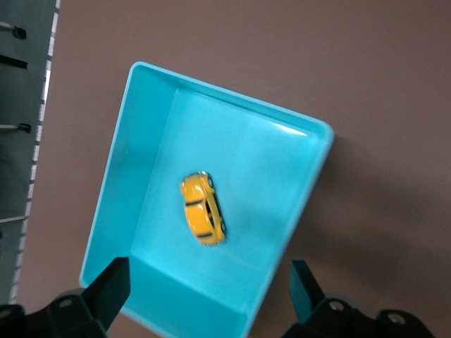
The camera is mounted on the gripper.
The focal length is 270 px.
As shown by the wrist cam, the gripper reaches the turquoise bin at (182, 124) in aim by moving up.
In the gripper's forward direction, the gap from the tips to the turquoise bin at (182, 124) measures 266 millimeters.
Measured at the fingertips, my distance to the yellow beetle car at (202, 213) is 220 millimeters.
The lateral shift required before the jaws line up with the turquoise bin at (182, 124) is 60 millimeters to the left.
